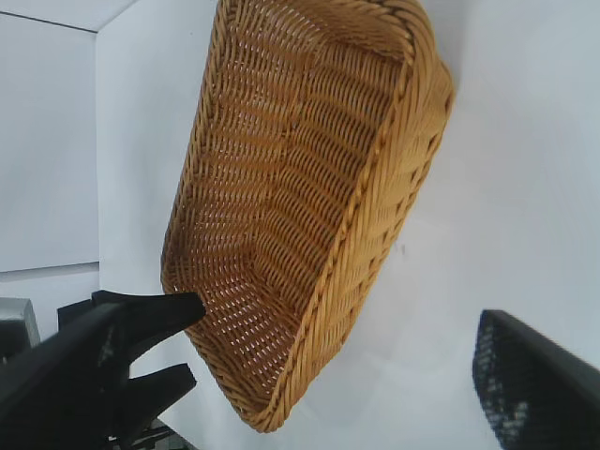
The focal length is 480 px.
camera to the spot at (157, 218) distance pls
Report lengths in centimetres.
63 cm
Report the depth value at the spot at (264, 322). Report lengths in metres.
0.40 m
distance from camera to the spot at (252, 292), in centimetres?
44 cm
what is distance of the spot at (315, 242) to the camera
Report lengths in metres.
0.40 m
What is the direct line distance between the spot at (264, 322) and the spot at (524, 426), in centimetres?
31 cm
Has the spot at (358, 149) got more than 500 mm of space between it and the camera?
no
